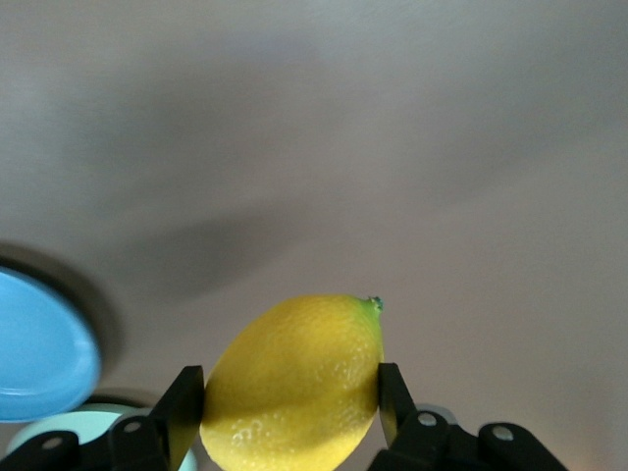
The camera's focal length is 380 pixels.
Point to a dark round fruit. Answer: No dark round fruit visible.
